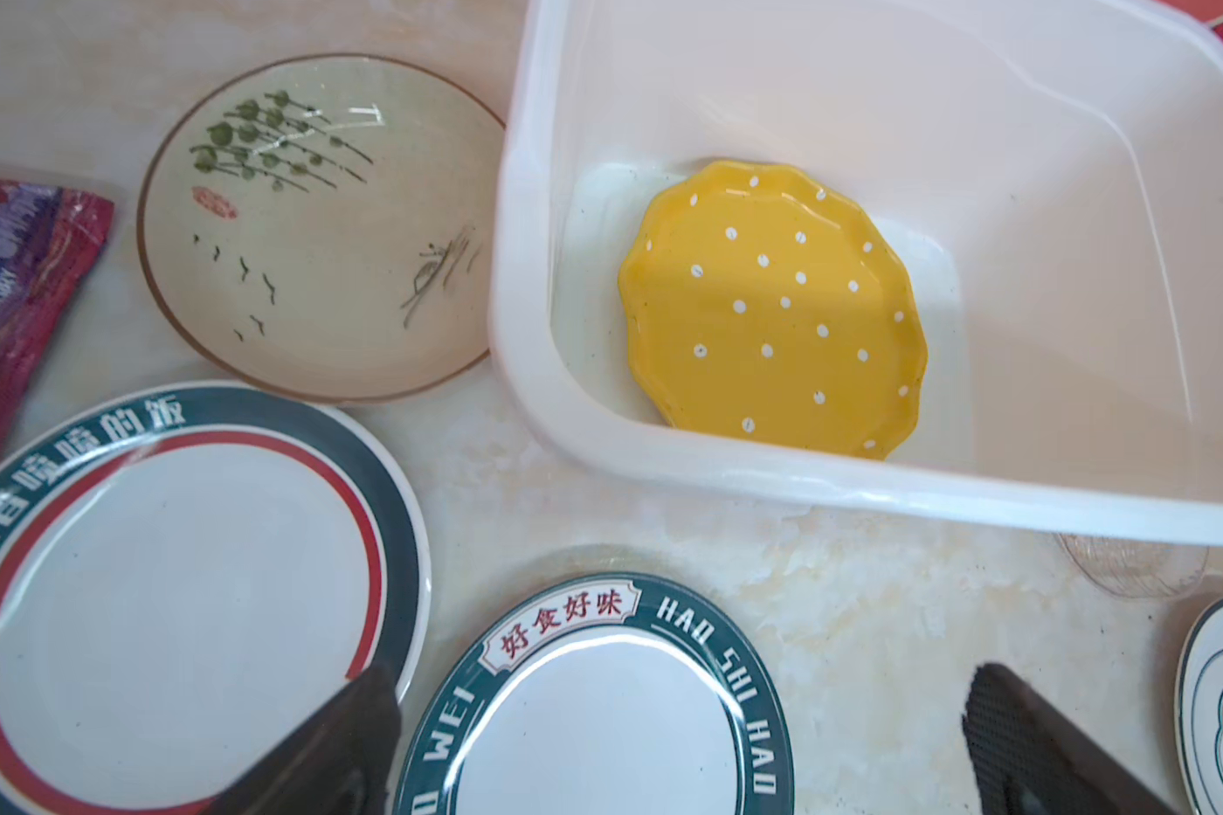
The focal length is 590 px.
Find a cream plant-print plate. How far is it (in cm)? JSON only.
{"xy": [316, 202], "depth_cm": 30.7}
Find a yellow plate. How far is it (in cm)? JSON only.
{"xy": [777, 340], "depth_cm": 34.8}
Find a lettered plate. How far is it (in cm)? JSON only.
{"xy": [602, 751], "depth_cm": 28.1}
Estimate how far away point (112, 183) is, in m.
0.289
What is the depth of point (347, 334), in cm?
29.3
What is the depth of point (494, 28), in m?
0.375
